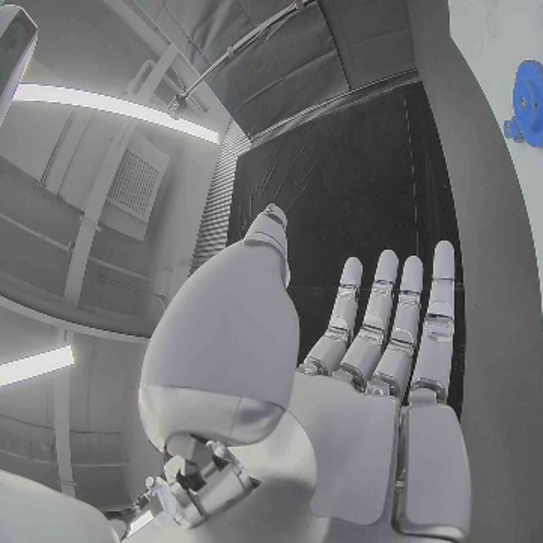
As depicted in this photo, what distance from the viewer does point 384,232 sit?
693 millimetres

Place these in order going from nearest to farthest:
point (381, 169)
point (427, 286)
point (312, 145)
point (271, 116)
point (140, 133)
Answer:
1. point (427, 286)
2. point (381, 169)
3. point (312, 145)
4. point (271, 116)
5. point (140, 133)

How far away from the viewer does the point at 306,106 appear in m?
1.116

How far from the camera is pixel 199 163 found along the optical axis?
2028mm

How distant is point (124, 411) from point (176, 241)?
1.409 meters

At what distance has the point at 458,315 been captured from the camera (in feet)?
1.621

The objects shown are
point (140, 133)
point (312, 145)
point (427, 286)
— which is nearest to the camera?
point (427, 286)

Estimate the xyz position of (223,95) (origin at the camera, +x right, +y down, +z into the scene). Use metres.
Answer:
(-0.353, -0.967, 1.195)

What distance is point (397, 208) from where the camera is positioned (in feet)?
2.196

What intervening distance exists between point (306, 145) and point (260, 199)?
0.351 meters

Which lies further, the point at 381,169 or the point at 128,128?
the point at 128,128

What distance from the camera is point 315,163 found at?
942 mm

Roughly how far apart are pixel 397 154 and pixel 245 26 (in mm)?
938

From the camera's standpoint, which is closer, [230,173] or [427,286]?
[427,286]

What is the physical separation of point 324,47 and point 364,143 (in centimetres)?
50.2

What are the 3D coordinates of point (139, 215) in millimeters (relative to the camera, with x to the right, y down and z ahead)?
(-1288, -409, 1732)

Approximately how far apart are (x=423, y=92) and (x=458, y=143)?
62.6 centimetres

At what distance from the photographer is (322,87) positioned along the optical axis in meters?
0.982

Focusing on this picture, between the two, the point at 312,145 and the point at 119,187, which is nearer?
the point at 312,145

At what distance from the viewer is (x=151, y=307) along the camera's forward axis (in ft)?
5.713

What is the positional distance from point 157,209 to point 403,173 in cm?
208.8

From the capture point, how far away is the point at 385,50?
68.7 centimetres

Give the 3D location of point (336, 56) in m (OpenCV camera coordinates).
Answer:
(0.326, -0.910, 0.808)
